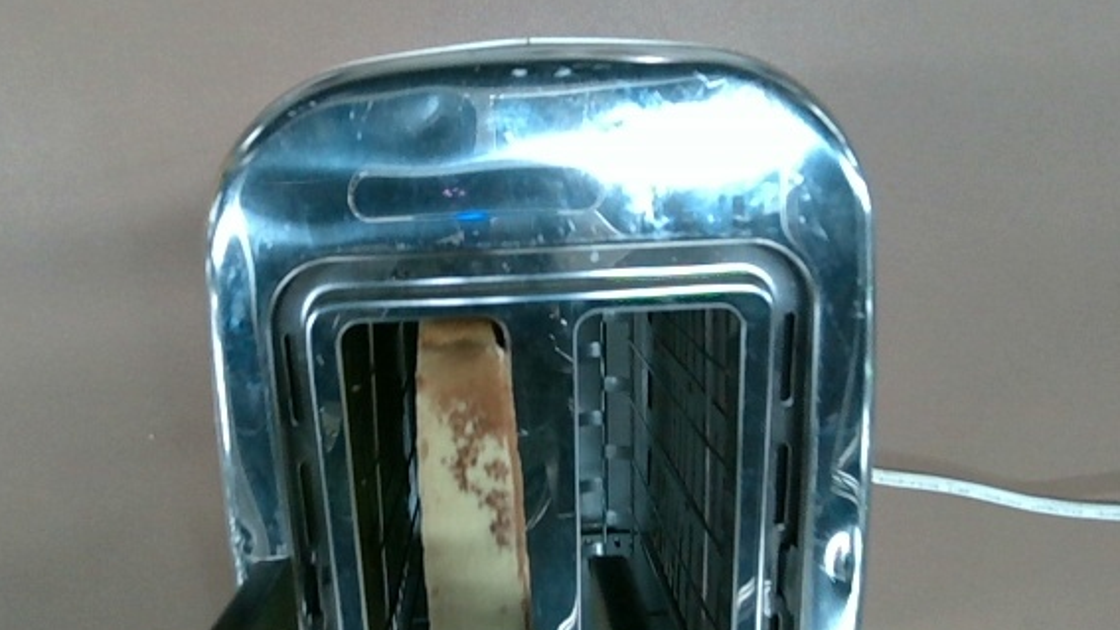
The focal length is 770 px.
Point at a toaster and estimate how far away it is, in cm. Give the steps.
Position in the image: (648, 208)
Edges: (218, 409), (870, 409)
Apparent span = 870 − 218 = 652 px
True span ≈ 14.7 cm
Distance = focal length × true span ÷ apparent span = 770 × 14.7 ÷ 652 = 17.4 cm
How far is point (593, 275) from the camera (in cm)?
16.2
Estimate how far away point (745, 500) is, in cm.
18.1
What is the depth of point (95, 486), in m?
0.369
